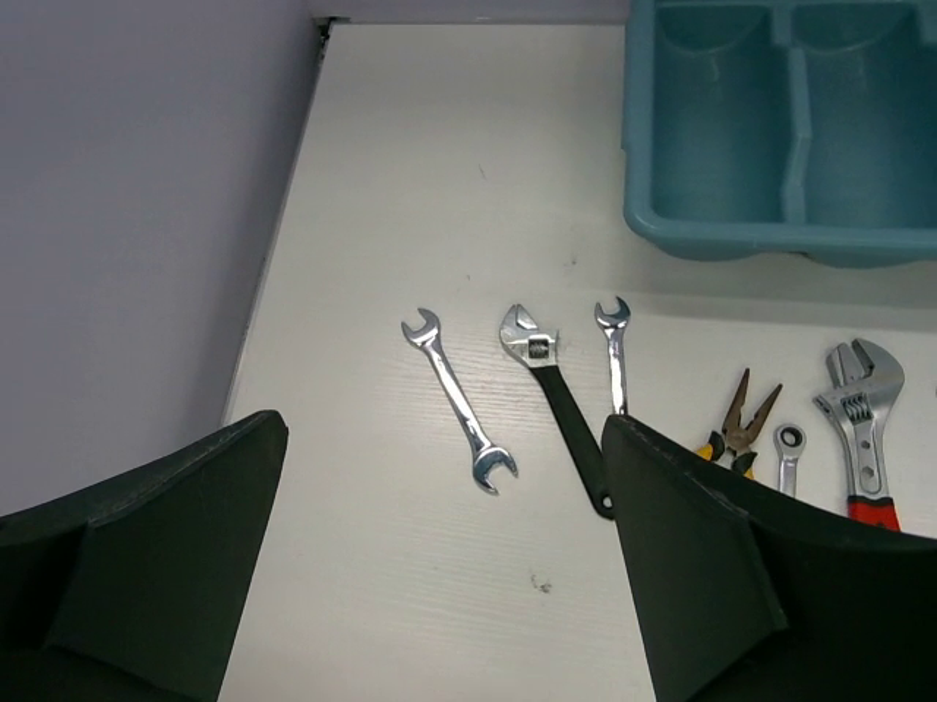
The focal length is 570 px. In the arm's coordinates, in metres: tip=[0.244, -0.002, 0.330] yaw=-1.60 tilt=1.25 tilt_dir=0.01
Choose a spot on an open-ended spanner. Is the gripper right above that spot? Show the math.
Open-ended spanner: pixel (612, 325)
Where the gripper would land: (498, 527)
Gap right in the image ≈ 0.099 m
Gap up in the image ≈ 0.164 m
Image right, in the arm's axes = (cos(yaw), sin(yaw)) = (cos(-1.60), sin(-1.60)) = (-0.029, -1.000)
Image up, in the arm's axes = (-sin(yaw), cos(yaw)) = (1.000, -0.029)
Move = gap right · image right + gap up · image up = 0.099 · (-0.029, -1.000) + 0.164 · (1.000, -0.029) = (0.161, -0.104) m
New position = tip + move = (0.244, -0.002) + (0.161, -0.104) = (0.405, -0.106) m
Length of the move = √(0.161² + (-0.104)²) = 0.192 m
Lined up (within 0.02 m)? 0.192 ≥ 0.02, so no
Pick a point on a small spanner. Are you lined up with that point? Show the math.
Small spanner: pixel (486, 454)
Where the gripper would land: (498, 527)
Gap right in the image ≈ -0.009 m
Gap up in the image ≈ 0.057 m
Image right, in the arm's axes = (cos(yaw), sin(yaw)) = (cos(-1.60), sin(-1.60)) = (-0.029, -1.000)
Image up, in the arm's axes = (-sin(yaw), cos(yaw)) = (1.000, -0.029)
Move = gap right · image right + gap up · image up = -0.009 · (-0.029, -1.000) + 0.057 · (1.000, -0.029) = (0.057, 0.007) m
New position = tip + move = (0.244, -0.002) + (0.057, 0.007) = (0.301, 0.005) m
Length of the move = √(0.057² + 0.007²) = 0.057 m
Lined up (within 0.02 m)? 0.057 ≥ 0.02, so no
